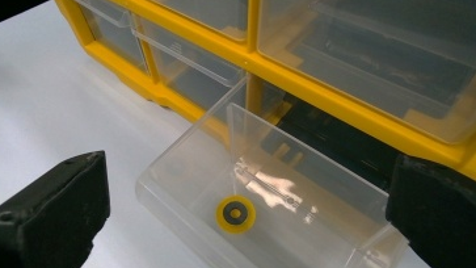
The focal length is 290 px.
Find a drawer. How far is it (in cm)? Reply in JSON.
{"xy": [312, 243], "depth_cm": 22.1}
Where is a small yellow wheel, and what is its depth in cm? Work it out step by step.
Position in the image: (235, 214)
Edge pixels: (217, 214), (255, 214)
Size in the image = 255 - 217 = 38 px
Real size ~ 2.8 cm
Distance = focal length * real size / size in the image = 290 * 2.8 / 38 = 21.4 cm
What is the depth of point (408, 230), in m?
0.077
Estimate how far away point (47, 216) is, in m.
0.061
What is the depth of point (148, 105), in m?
0.319
